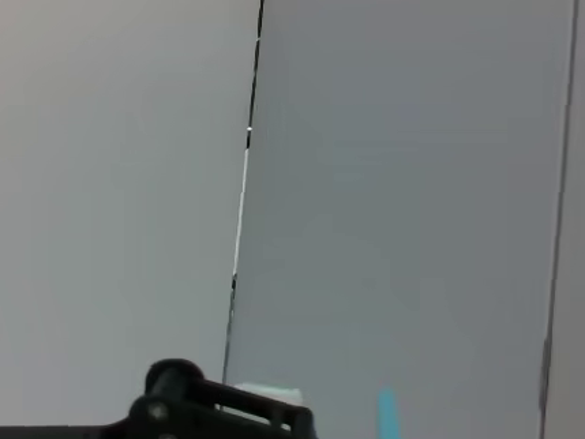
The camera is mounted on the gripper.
Is it the spot at pixel (559, 278) or the spot at pixel (164, 333) that's closer to the camera? Answer in a sentence.
The spot at pixel (559, 278) is in front.
closest to cam between the spot at pixel (446, 202) and the spot at pixel (101, 89)? Tell me briefly.
The spot at pixel (446, 202), I think.
Which of the spot at pixel (389, 34) or the spot at pixel (225, 143) is the shorter distance from the camera? Answer in a sentence.
I'd say the spot at pixel (389, 34).
Give me the direct distance from the spot at pixel (446, 202) to the spot at pixel (559, 278). Tell me briefly.
Around 12.2 centimeters, point to point.
